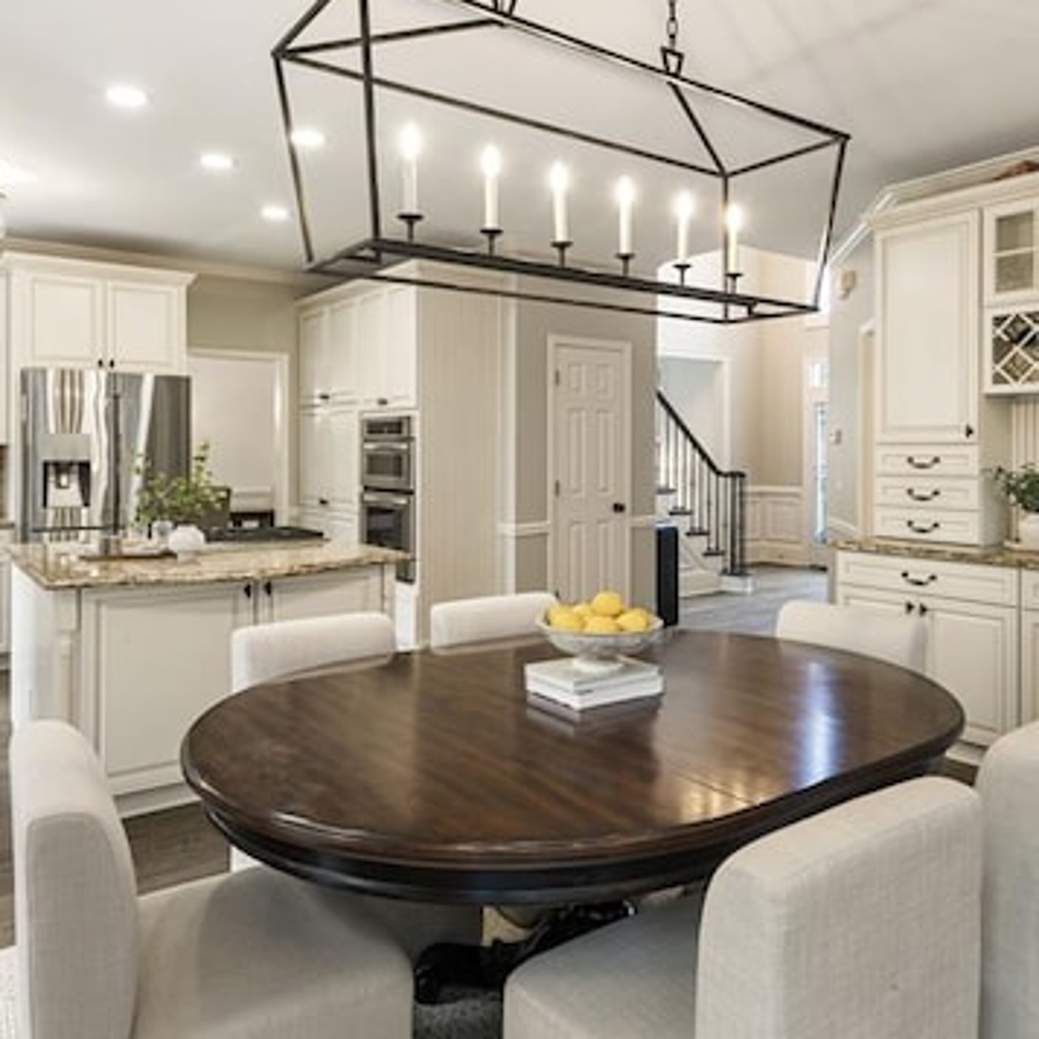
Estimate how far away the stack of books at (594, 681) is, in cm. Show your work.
Edge pixels: (524, 685), (664, 685)
Real size ≈ 30.3 cm
Size in pixels = 664 - 524 = 140 px
Focal length ≈ 930 px
Distance = focal length * real size / size in pixels = 930 * 30.3 / 140 = 201.3 cm
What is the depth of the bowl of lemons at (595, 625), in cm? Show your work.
Edge pixels: (549, 641), (658, 616)
Real size ≈ 24.4 cm
Size in pixels = sqrt((658 - 549)^2 + (641 - 616)^2) = 112 px
Distance = focal length * real size / size in pixels = 930 * 24.4 / 112 = 202.6 cm
